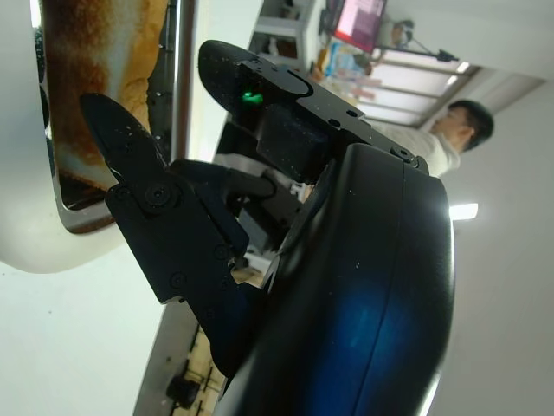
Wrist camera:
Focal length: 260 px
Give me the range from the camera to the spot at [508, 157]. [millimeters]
3061 mm.

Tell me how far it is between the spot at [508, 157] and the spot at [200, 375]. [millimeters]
4253 mm.

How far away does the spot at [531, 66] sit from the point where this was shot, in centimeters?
277.1 cm.

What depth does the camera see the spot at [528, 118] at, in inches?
119.4 in.

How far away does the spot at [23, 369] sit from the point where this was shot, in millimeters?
278 mm.

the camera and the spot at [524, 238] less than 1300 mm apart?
Nope.

